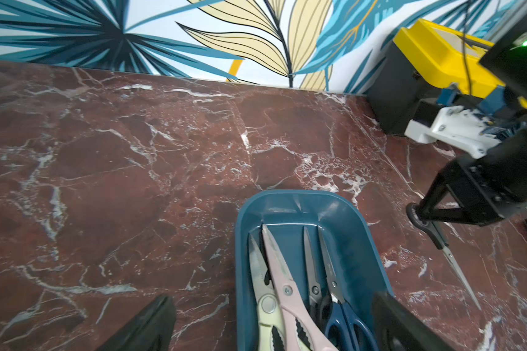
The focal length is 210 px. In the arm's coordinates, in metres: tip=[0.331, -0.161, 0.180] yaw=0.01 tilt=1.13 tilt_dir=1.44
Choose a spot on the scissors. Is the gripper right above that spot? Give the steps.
Scissors: at (294, 311)
Where the gripper would land: (238, 322)
Offset right in the image ≈ 0.063 m
Offset up in the image ≈ 0.012 m
Image right, in the arm's axes = (cos(yaw), sin(yaw)) = (cos(0.01), sin(0.01)) = (1.000, 0.010)
Image up, in the arm's axes = (-sin(yaw), cos(yaw)) = (-0.010, 1.000)
Move = offset right * image right + offset up * image up = 0.063 * (1.000, 0.010) + 0.012 * (-0.010, 1.000) = (0.063, 0.013) m
Target = tip + move = (0.331, -0.161) + (0.063, 0.013) = (0.394, -0.148) m
Distance to move = sqrt(0.063^2 + 0.013^2) = 0.064 m
Lined up (within 0.02 m)? 0.064 >= 0.02, so no
